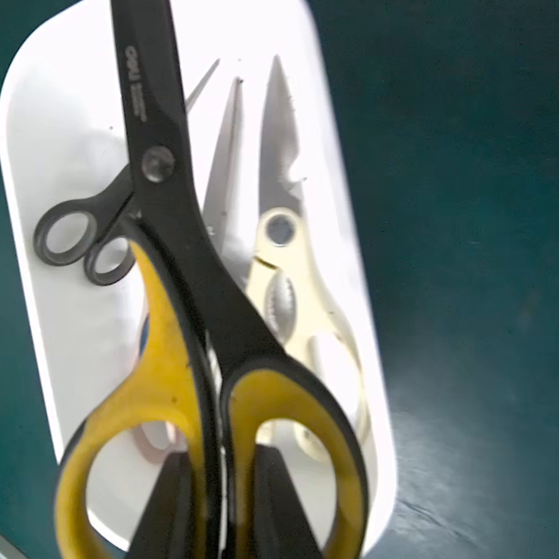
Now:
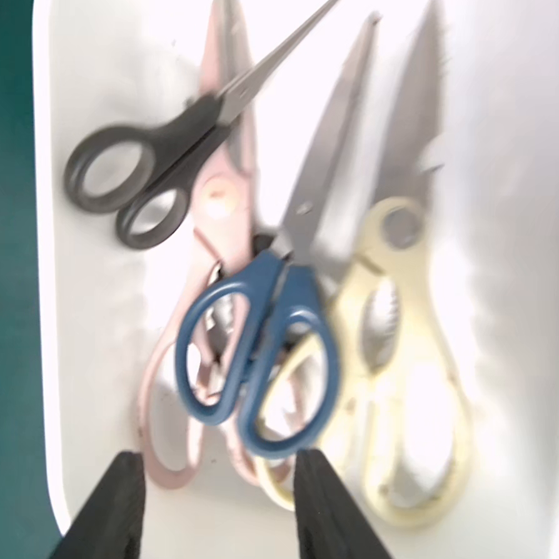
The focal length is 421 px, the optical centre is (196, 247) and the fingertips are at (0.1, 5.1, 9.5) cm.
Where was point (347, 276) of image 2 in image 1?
[252, 273]
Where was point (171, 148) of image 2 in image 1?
[106, 210]
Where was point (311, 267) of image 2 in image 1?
[227, 273]
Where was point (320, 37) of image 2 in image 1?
[204, 103]
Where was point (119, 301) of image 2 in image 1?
[98, 326]
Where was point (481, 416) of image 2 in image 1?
[368, 363]
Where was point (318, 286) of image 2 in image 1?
[231, 286]
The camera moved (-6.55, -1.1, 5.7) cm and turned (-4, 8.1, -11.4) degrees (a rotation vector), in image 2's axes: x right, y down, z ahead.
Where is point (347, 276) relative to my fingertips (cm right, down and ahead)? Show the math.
Same point in image 1: (252, 273)
Lens distortion: small
With the camera's turn undone = (252, 273) rotated by (4, -8.1, 11.4) degrees = (189, 248)
Shift in x = 189 - 347 = -158 px
Pixels from centre = 189 - 196 = -7 px
Depth = (focal length × move right - pixels from centre × move ahead) / shift = (421 × (-6.55) - (-7) × 5.7) / (-158) = (-2757.55 - (-39.9)) / (-158) = -2717.65 / (-158) = 17.2 cm
Right of the camera = (x - centre x) × depth / focal length = (347 - 196) × 17.2 / 421 = 6.2 cm
Down from the camera = (y - centre y) × depth / focal length = (276 - 247) × 17.2 / 421 = 1.2 cm
From the fingertips = (right, down, depth) - fingertips = (6.2, 1.2, 17.2) - (0.1, 5.1, 9.5) = (6.1, -3.9, 7.7) cm
Between the fingers? no
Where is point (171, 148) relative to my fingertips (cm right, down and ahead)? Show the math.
Same point in image 1: (106, 210)
Lens distortion: small
With the camera's turn undone = (106, 210) rotated by (4, -8.1, 11.4) degrees = (53, 154)
Shift in x = 53 - 171 = -118 px
Pixels from centre = 53 - 196 = -143 px
Depth = (focal length × move right - pixels from centre × move ahead) / shift = (421 × (-6.55) - (-143) × 5.7) / (-118) = (-2757.55 - (-815.1)) / (-118) = -1942.45 / (-118) = 16.5 cm
Right of the camera ≈ -1.0 cm
Down from the camera ≈ -3.6 cm
From the fingertips = (right, down, depth) - fingertips = (-1.0, -3.6, 16.5) - (0.1, 5.1, 9.5) = (-1.1, -8.7, 7.0) cm
Between the fingers? no
